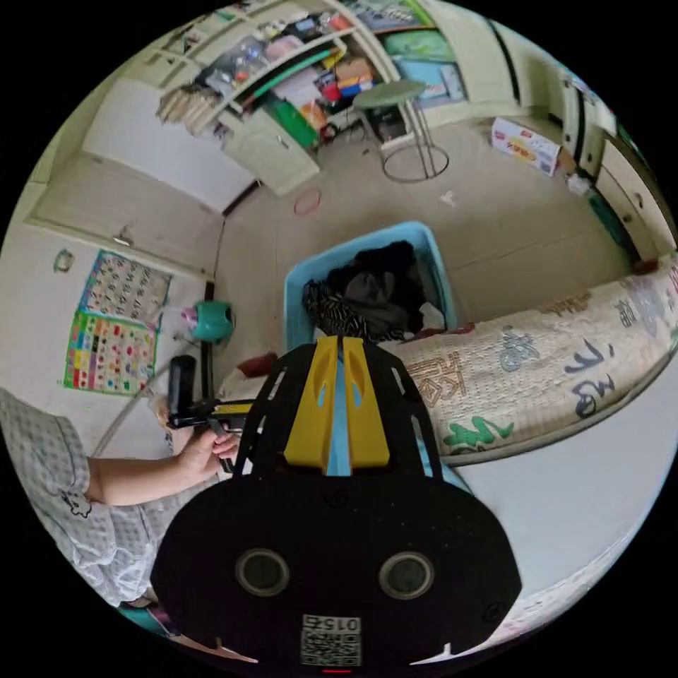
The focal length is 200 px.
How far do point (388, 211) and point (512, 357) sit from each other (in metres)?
1.019

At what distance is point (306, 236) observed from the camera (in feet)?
3.914

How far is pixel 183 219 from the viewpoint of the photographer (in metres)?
1.599

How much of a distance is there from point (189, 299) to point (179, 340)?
415 mm

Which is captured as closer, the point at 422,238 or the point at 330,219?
the point at 422,238

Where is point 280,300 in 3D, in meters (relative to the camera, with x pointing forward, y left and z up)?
(1.197, 0.374, 0.279)

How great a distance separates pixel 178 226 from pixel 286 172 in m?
1.389

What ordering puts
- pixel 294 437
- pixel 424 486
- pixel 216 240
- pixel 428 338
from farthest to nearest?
pixel 216 240
pixel 428 338
pixel 294 437
pixel 424 486

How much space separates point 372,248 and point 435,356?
20.35 inches

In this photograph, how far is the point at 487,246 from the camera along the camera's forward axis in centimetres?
65.0

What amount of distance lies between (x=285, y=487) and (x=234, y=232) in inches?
98.15

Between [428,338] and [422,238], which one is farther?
[422,238]

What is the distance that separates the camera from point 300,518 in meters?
0.039

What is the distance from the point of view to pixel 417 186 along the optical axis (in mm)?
861

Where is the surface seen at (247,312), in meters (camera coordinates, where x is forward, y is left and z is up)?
(1.360, 0.678, 0.238)

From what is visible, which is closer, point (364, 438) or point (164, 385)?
point (364, 438)

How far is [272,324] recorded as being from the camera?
1.189m

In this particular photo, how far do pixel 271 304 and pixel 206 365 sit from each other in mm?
878

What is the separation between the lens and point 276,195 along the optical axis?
1560mm

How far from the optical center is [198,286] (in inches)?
64.02

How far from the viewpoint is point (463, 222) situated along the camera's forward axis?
28.07 inches

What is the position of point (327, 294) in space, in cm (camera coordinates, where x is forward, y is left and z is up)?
(76.3, 4.7, 19.9)

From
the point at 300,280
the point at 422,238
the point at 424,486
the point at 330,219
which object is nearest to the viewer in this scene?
the point at 424,486
